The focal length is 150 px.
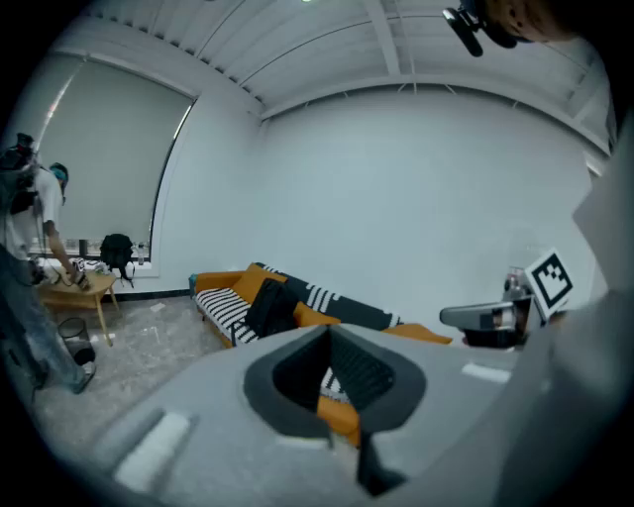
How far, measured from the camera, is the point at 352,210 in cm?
123.0

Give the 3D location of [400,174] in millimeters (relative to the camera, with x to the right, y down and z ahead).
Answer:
(640, -624, 1045)

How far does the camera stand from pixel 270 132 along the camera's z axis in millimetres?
1808

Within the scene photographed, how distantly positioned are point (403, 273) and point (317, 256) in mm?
735

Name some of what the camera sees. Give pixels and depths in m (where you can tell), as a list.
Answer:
- backpack [270, 305]: 0.826 m
- person [31, 229]

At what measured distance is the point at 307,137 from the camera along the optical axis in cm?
149.8

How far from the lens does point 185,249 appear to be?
1559mm

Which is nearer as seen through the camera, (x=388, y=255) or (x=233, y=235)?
(x=388, y=255)

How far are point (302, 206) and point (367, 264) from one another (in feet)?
2.766

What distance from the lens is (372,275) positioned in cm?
112.1

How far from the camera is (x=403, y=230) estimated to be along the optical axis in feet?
3.378

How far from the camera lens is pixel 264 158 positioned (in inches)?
70.94

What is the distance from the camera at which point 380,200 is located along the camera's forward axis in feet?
3.675

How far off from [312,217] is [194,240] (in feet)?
5.327

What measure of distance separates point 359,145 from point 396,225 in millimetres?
862

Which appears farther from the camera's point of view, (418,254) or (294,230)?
(294,230)

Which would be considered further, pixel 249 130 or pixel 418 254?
pixel 249 130

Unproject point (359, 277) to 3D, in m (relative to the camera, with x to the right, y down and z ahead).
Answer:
(0.305, 0.207, 1.171)
